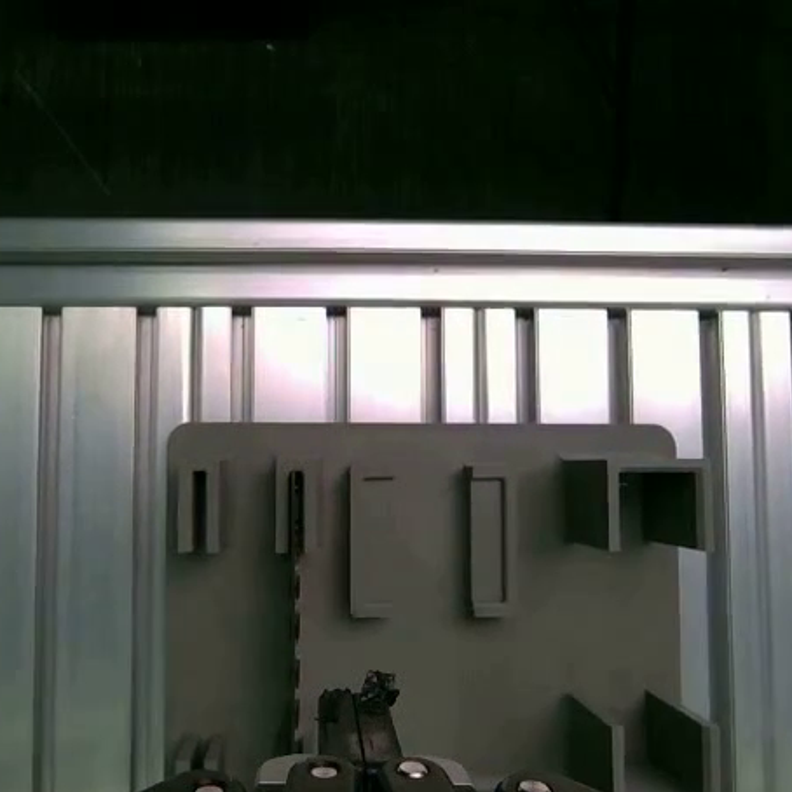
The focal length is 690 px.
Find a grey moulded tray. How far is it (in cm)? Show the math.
Pixel: (492, 566)
Opposite edges: (167, 620), (679, 623)
Size in the image = sqrt((679 - 167)**2 + (623 - 620)**2) = 512 px
Real size ~ 20.6 cm
Depth = focal length * real size / size in the image = 690 * 20.6 / 512 = 27.8 cm
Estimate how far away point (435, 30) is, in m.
1.092
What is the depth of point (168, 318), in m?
0.287
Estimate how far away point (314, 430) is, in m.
0.279
